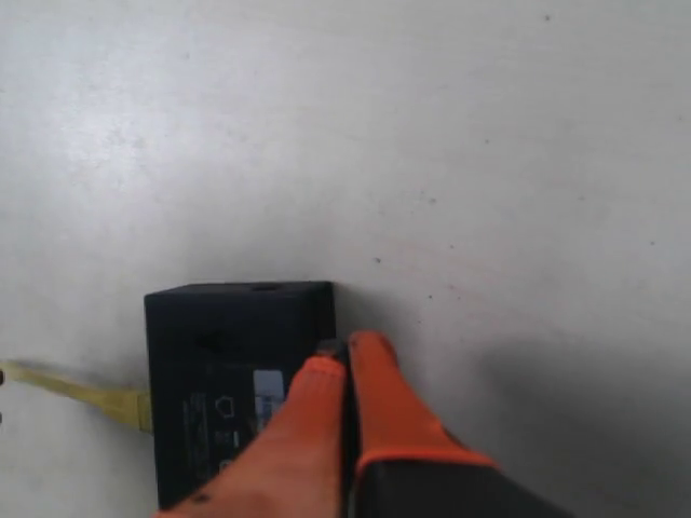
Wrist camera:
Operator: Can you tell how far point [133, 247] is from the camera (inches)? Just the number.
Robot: 7.9
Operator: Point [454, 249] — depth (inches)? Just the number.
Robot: 6.1
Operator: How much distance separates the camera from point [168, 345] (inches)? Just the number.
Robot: 6.5
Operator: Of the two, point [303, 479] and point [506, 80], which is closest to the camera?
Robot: point [303, 479]
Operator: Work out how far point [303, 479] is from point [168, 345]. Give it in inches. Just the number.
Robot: 4.3
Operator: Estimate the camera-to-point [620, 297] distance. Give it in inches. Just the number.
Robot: 5.5
